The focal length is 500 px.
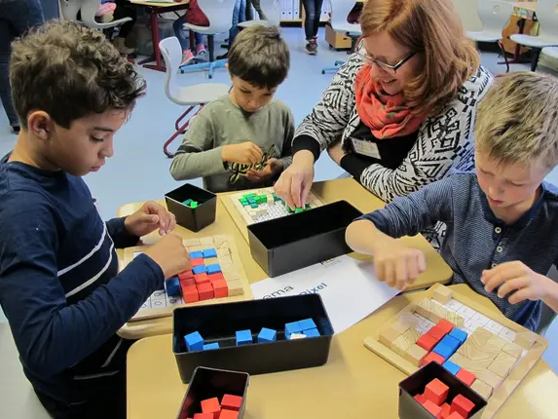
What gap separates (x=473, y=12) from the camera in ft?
18.1

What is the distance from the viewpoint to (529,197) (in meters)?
1.08

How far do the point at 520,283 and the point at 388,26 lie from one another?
0.74m

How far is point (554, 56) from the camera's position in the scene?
4340 mm

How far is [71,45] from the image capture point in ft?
2.97

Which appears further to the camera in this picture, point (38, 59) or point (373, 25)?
point (373, 25)

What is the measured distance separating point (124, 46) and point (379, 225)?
17.3 ft

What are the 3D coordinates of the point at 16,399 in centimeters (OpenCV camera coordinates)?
(-56, 40, 107)

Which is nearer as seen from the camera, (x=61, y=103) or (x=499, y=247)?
(x=61, y=103)

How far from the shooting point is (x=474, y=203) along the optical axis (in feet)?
3.80

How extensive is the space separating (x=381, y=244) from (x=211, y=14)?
4.12 m

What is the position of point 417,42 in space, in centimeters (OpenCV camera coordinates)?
(37, -44, 131)

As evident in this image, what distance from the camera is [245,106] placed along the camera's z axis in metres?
1.66

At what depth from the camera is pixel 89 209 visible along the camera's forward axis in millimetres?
1020

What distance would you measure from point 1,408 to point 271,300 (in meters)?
0.64

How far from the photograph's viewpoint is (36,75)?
2.89ft

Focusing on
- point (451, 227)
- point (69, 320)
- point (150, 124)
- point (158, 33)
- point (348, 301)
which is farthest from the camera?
point (158, 33)

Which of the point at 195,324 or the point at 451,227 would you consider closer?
the point at 195,324

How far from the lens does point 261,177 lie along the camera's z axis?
1618mm

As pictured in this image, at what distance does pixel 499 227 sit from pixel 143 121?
3300 millimetres

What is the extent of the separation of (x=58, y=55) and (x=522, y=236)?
3.32 feet

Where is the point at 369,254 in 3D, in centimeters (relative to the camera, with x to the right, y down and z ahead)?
(20, 10, 110)

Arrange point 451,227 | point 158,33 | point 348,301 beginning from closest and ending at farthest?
point 348,301, point 451,227, point 158,33
